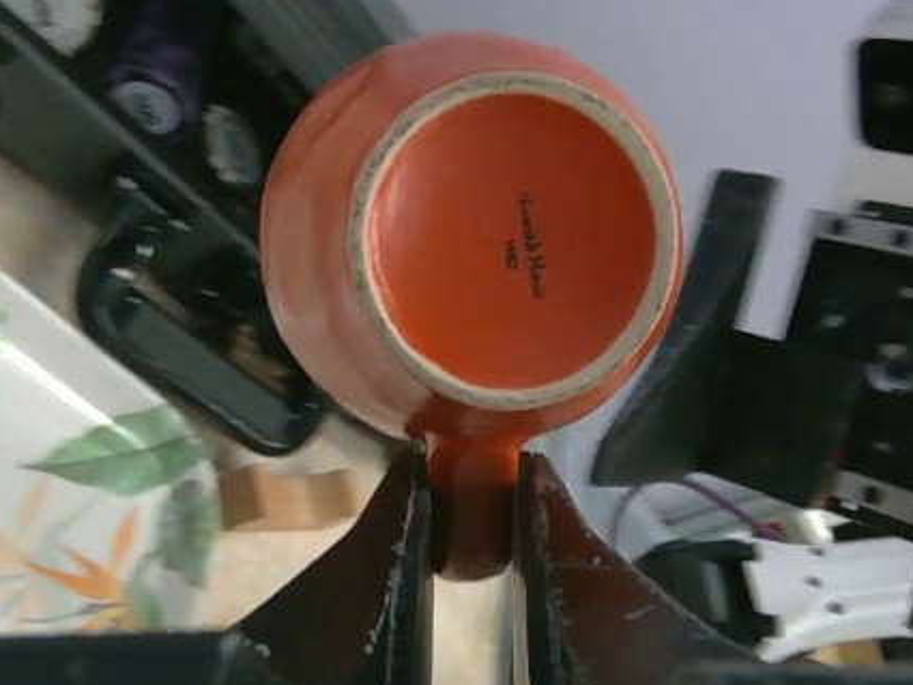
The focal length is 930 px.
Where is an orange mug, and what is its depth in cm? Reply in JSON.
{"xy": [471, 237], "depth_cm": 10.8}
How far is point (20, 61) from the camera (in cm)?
33.4
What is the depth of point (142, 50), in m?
0.383
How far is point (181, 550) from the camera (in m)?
0.376
